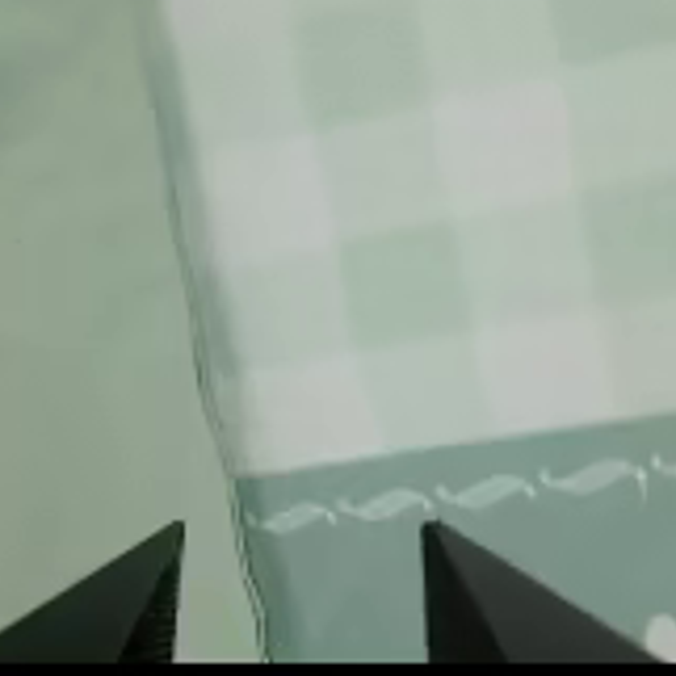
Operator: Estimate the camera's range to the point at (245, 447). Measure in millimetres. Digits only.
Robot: 358
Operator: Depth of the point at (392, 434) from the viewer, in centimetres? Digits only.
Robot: 34
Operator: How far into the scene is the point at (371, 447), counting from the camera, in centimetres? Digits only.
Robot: 35
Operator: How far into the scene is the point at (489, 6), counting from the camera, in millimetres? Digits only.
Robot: 312
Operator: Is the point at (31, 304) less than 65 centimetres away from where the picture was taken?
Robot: yes
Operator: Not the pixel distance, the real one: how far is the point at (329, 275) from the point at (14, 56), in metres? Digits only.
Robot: 0.14
